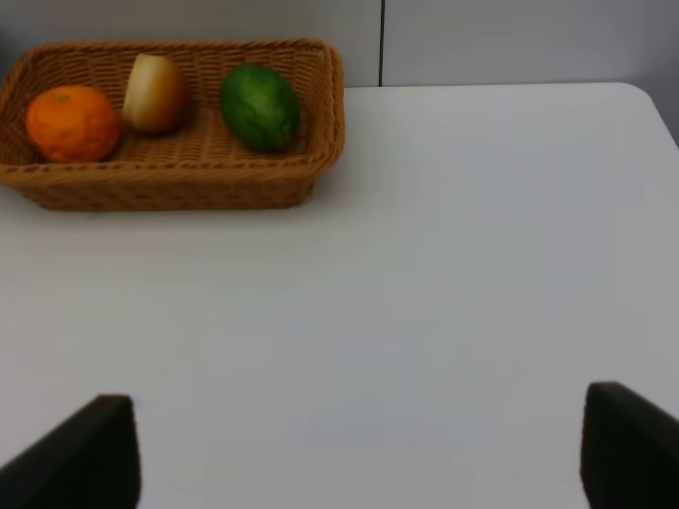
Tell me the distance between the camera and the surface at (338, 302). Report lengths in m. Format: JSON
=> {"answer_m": 0.479}
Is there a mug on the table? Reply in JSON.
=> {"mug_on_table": false}
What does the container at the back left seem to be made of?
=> Woven wicker or rattan
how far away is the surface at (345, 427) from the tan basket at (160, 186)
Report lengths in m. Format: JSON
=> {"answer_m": 0.243}
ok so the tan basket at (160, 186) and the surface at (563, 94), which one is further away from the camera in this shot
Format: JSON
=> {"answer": "surface at (563, 94)"}
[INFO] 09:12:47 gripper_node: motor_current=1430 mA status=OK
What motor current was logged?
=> The logged motor current was 1430 mA.
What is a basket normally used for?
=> It is used for holding or carrying things such as food.
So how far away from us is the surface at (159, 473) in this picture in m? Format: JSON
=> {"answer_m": 0.388}
